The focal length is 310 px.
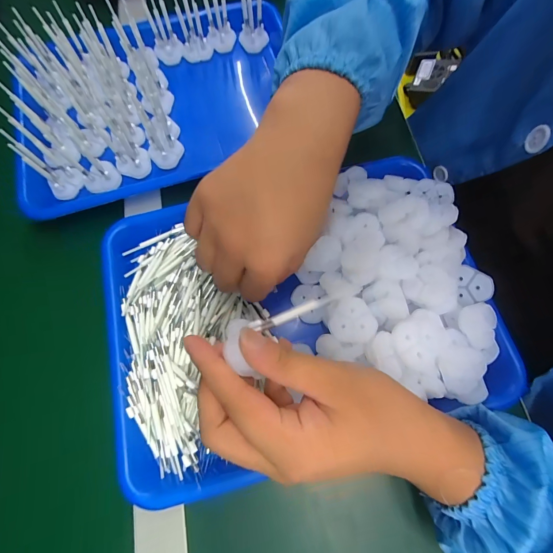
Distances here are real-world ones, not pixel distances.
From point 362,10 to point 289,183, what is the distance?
0.407ft

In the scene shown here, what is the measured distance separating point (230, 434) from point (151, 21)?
464mm

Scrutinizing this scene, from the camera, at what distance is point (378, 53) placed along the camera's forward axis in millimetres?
210

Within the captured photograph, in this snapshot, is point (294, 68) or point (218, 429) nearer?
point (218, 429)

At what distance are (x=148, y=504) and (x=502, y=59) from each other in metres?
0.43

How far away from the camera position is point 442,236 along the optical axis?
0.27 metres

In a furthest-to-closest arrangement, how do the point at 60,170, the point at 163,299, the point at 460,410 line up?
the point at 60,170 > the point at 163,299 > the point at 460,410

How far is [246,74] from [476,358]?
0.42 metres

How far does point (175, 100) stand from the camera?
0.39 meters

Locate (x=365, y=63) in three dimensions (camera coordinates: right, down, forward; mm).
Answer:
(61, -147, 212)

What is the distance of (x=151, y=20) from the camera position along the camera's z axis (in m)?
0.38

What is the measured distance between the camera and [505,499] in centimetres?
17.3

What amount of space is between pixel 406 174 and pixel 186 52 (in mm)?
318

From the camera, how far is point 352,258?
0.925ft

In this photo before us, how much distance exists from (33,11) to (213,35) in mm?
191

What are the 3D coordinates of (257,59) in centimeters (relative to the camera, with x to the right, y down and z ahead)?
(-2.5, -29.0, 41.6)

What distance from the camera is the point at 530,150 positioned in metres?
0.24

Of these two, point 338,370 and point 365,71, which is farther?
point 365,71

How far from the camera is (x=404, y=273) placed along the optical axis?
27.1 centimetres

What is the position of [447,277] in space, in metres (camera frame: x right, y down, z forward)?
(0.145, 0.000, 0.263)

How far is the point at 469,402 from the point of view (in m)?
0.24

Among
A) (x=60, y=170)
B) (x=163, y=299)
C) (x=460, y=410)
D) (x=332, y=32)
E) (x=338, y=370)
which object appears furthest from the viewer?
(x=60, y=170)

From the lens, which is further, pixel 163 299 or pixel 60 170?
pixel 60 170
